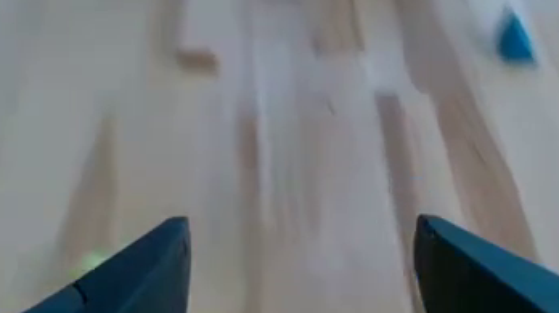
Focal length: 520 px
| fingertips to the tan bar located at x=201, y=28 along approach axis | 337 mm |
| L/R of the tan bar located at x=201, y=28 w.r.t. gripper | Left |
